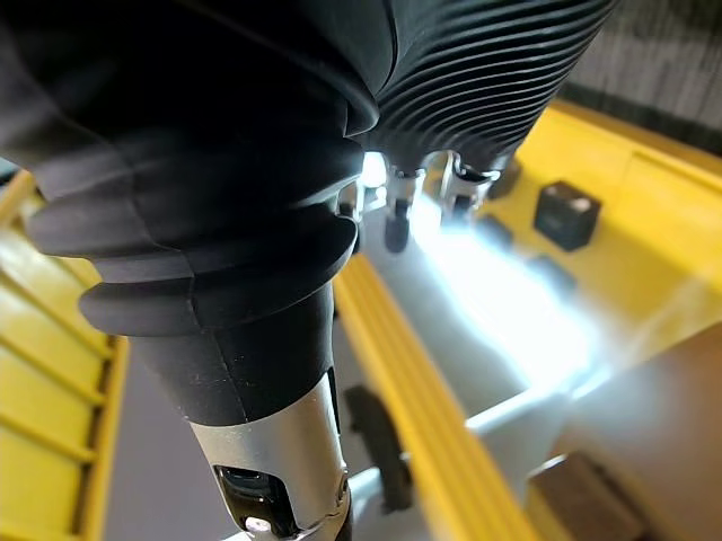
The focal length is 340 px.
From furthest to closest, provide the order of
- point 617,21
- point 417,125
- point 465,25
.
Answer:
point 617,21 > point 417,125 > point 465,25

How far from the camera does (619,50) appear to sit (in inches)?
24.94

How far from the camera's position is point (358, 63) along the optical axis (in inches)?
2.06

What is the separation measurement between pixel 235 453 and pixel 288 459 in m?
0.011

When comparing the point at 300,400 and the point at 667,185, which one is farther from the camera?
the point at 667,185

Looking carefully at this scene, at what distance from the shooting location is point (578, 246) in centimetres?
64.4

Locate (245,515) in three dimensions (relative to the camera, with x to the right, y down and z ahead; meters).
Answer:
(-0.025, 0.053, 0.080)

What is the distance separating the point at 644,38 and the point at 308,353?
33.95 inches

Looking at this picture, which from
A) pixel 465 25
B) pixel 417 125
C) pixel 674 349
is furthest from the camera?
pixel 674 349

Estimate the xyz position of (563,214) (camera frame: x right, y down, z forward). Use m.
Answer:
(0.383, -0.129, 0.621)

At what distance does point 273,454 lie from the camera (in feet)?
0.231

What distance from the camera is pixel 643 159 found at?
1.613 feet

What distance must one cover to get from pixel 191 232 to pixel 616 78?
0.906 metres

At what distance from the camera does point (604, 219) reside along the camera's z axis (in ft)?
1.958

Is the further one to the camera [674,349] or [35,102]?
[674,349]

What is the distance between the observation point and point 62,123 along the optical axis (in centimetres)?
3.9

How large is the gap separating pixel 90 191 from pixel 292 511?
7.6 centimetres

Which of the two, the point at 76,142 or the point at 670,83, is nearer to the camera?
the point at 76,142

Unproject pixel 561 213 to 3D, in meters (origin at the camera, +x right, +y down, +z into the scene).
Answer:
(0.379, -0.131, 0.622)

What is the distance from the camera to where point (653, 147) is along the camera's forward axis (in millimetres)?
477

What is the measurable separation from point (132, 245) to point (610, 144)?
2.237 ft

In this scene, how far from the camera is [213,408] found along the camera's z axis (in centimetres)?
6.4

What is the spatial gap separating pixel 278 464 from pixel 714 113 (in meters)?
0.821
